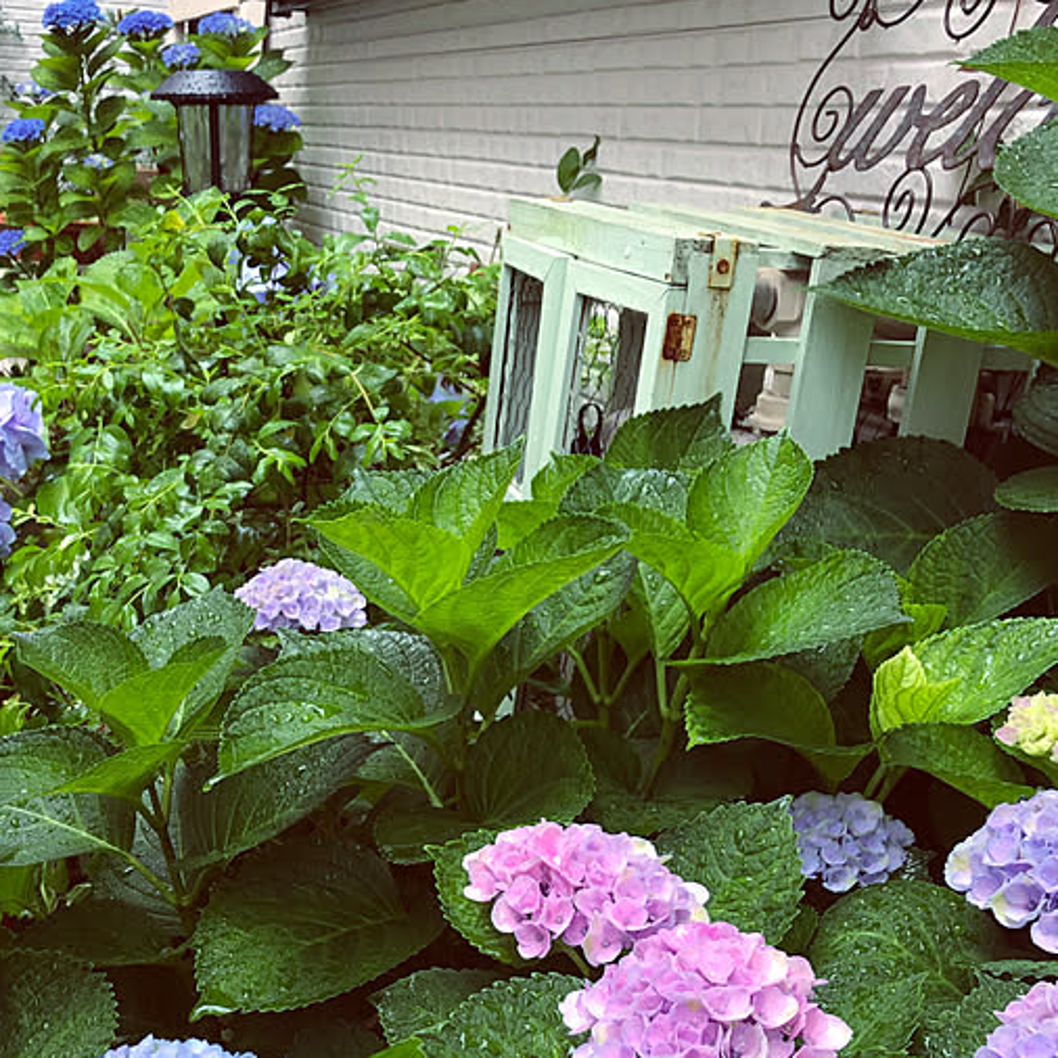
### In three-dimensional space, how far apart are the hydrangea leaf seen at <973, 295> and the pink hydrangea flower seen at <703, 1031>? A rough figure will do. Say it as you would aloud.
Sixty-eight centimetres

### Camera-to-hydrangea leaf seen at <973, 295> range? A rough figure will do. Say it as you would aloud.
One hundred forty-three centimetres

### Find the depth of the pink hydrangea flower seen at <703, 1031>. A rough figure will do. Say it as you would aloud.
Ninety-seven centimetres

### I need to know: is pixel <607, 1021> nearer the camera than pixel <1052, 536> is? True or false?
True

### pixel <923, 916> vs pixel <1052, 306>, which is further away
Pixel <1052, 306>

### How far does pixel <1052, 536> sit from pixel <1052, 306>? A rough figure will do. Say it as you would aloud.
Sixteen centimetres

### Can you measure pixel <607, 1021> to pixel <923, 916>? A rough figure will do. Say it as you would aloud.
Thirty centimetres

